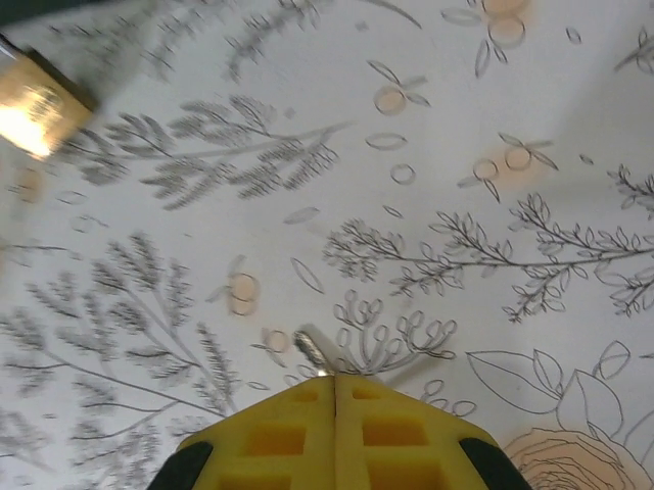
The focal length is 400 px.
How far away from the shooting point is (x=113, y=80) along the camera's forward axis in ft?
0.474

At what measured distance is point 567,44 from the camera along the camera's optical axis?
10.8 cm

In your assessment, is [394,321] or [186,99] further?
[186,99]

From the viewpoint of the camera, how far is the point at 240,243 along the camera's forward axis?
0.425 ft

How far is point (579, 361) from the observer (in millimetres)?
104

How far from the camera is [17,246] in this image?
153 mm

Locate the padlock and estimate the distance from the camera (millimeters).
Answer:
(31,107), 130 millimeters

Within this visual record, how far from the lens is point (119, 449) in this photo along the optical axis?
138 mm

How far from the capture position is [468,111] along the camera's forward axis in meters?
0.114

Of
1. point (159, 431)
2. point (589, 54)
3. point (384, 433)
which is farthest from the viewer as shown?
point (159, 431)

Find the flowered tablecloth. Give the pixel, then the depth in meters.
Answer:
(491, 337), 0.110 meters

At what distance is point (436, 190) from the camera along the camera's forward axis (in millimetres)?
115

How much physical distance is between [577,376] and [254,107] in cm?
12.3

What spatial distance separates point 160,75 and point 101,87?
0.025 meters

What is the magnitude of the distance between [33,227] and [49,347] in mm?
46

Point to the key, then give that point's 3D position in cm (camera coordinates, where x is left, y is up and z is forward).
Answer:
(309, 349), at (0.6, -3.2, 12.2)

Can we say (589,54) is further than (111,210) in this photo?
No

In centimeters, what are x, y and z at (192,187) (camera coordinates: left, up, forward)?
(4.6, 1.9, 13.5)

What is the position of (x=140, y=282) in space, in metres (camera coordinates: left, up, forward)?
(0.066, -0.013, 0.138)

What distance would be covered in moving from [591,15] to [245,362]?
14.1cm
